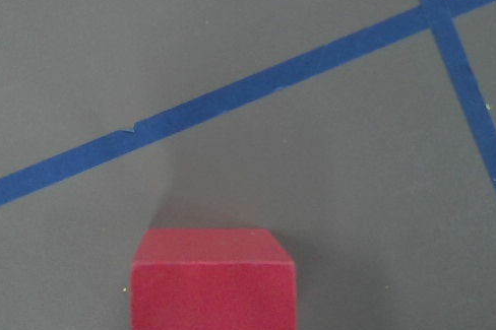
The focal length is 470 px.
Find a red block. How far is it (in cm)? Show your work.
Pixel: (213, 290)
Edges: (131, 301), (295, 301)
Size in the image = 295 - 131 = 164 px
Real size ~ 4.8 cm
Distance = focal length * real size / size in the image = 470 * 4.8 / 164 = 13.8 cm
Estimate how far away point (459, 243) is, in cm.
19.4
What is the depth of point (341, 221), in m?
0.191
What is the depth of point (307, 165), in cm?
19.0
